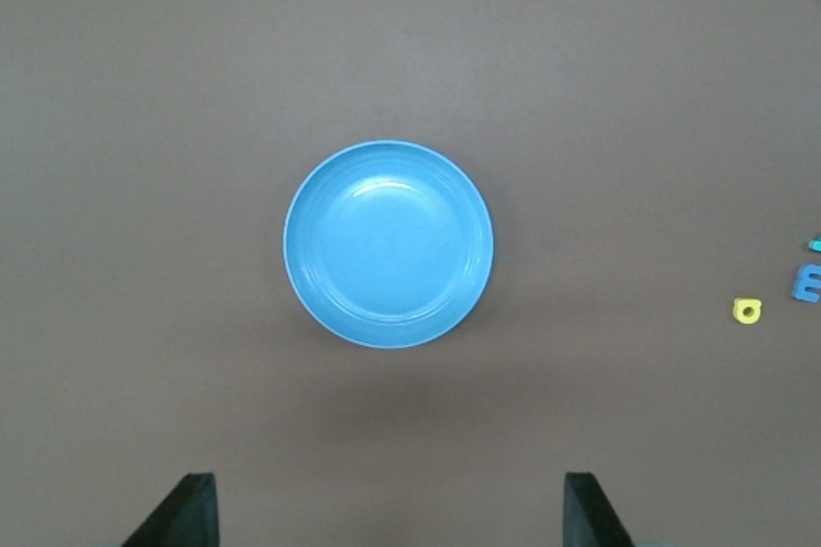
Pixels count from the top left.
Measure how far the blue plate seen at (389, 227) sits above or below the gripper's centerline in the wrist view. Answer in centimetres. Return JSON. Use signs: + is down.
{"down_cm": -6.1}
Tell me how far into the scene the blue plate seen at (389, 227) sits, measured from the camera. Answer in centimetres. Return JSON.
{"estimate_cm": 57.0}
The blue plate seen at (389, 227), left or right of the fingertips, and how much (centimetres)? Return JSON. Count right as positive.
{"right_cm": -2.9}
